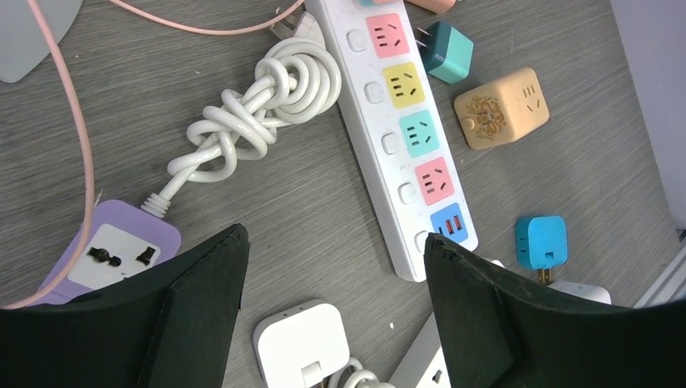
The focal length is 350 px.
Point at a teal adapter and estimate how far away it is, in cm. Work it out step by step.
Pixel: (445, 50)
Edge pixels: (440, 79), (450, 25)
Size in the image = sqrt((450 - 440)^2 + (79 - 25)^2) = 55 px
Actual size: about 4.8 cm
Distance = focal length * actual size / size in the image = 350 * 4.8 / 55 = 30.5 cm
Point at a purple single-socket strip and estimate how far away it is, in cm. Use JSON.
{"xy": [121, 255], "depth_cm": 19.3}
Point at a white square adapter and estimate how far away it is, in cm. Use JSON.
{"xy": [303, 343], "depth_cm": 25.1}
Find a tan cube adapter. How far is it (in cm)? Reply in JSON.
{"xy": [501, 107], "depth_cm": 30.5}
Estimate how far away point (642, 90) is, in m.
0.521
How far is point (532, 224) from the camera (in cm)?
36.8
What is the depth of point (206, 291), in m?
0.101
